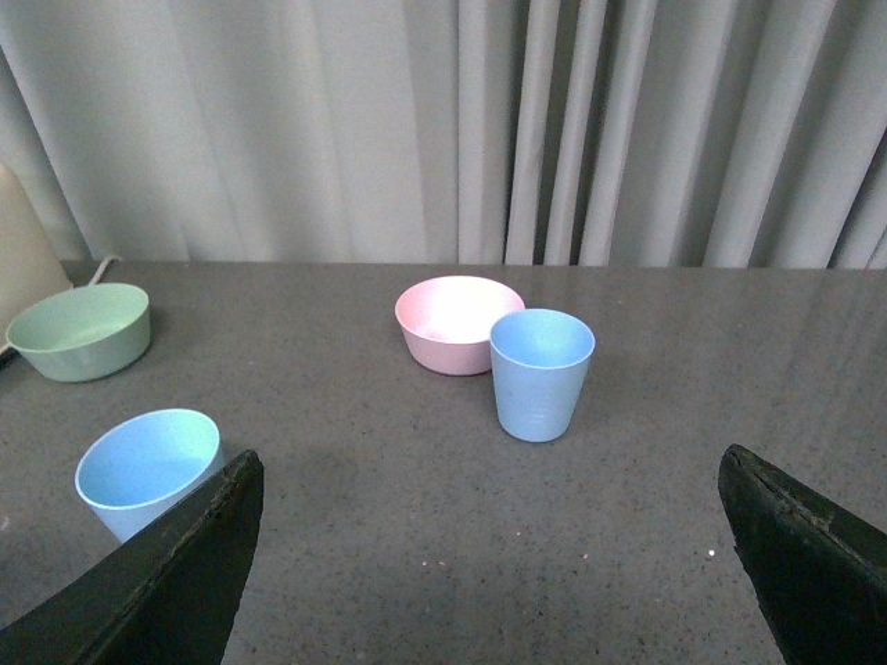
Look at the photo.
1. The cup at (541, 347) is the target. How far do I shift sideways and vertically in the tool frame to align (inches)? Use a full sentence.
In the end effector's frame, pointing the fingers straight at the cup at (541, 347) calls for a shift of 2.7 inches to the right and 6.2 inches down.
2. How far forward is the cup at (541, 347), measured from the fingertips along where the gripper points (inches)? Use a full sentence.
The fingertips would draw even with the cup at (541, 347) after a forward move of 12.0 inches.
